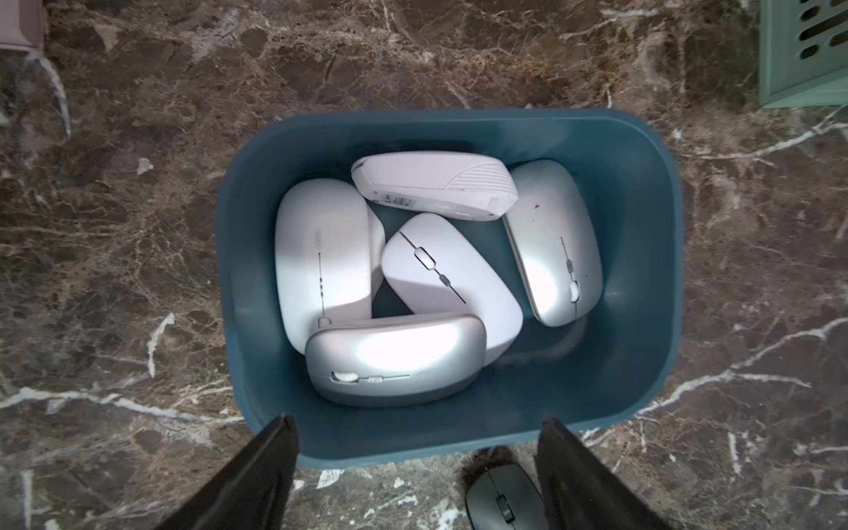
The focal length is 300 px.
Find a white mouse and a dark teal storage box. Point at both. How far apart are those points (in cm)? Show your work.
White mouse: at (437, 271), depth ≈ 18.9 cm
Dark teal storage box: at (590, 387), depth ≈ 19.1 cm
Difference across the image ≈ 12.1 cm
Depth difference = 19.1 - 18.9 = 0.2 cm
Straight-line distance = √(difference across the image² + depth difference²) = √(12.1² + 0.2²) = 12.1 cm
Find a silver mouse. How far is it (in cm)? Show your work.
Location: (549, 223)
Opposite edges: (528, 163), (578, 317)
Span in the image = √((578 - 528)² + (317 - 163)²) = 162 px
True span ≈ 10.5 cm
Distance = focal length × true span / span in the image = 300 × 10.5 / 162 = 19.4 cm
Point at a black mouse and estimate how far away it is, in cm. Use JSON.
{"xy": [505, 503], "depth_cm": 21.3}
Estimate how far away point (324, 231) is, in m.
0.173
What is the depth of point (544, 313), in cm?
20.0
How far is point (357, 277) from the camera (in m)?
0.177
